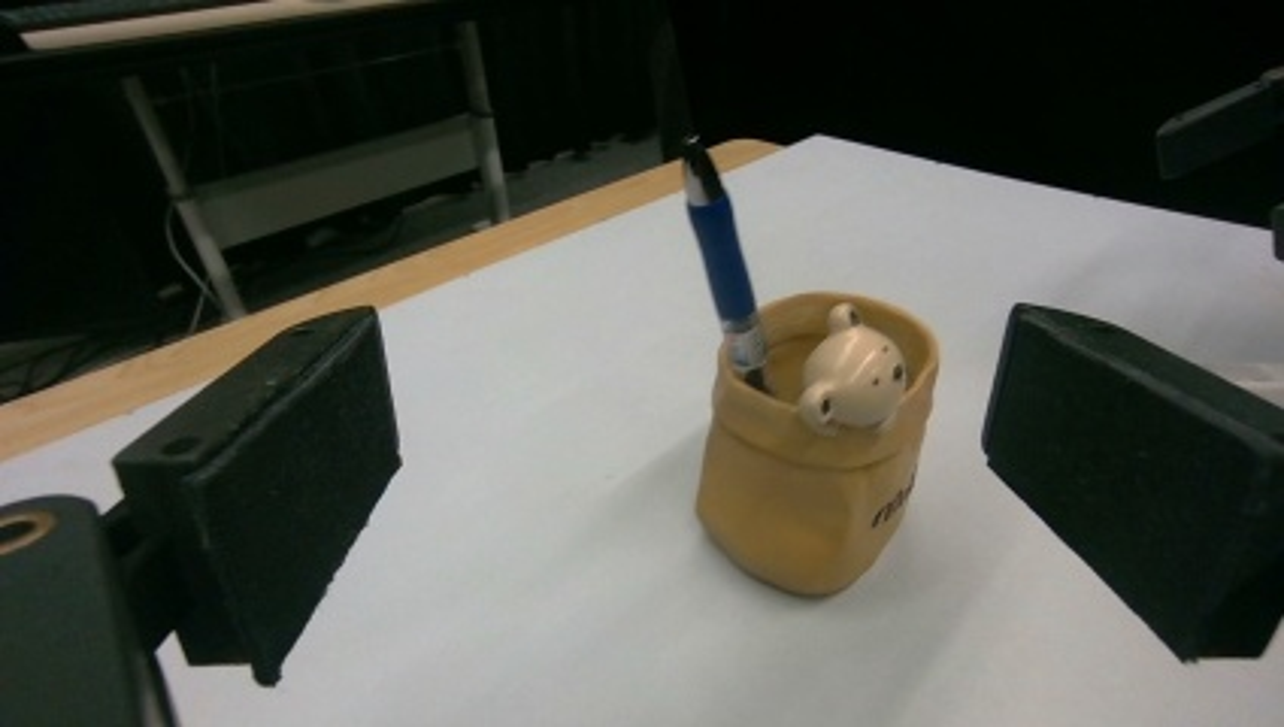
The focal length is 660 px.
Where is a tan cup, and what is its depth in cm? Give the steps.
Pixel: (804, 492)
Edge pixels: (713, 426), (916, 459)
Size in the image = √((916 - 713)² + (459 - 426)²) = 206 px
Actual size ≈ 6.6 cm
Distance = focal length · actual size / size in the image = 660 · 6.6 / 206 = 21.1 cm
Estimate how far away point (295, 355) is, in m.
0.080
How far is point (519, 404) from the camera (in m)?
0.327
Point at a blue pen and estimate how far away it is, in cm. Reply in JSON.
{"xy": [710, 213], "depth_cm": 16.7}
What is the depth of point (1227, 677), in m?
0.199
